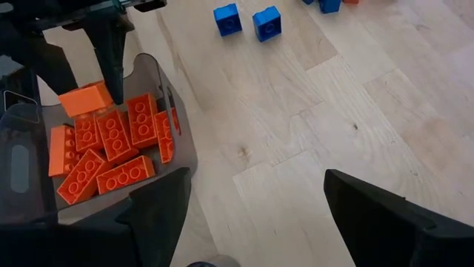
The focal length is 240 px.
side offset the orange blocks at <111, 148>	left: 6.6 inches
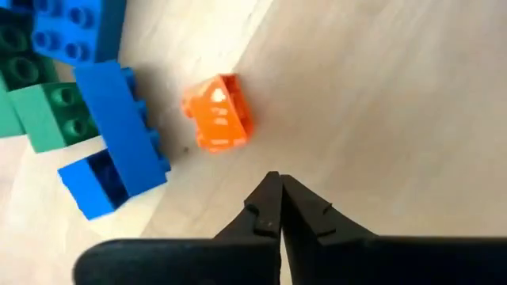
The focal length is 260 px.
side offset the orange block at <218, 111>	left: 1.1 inches
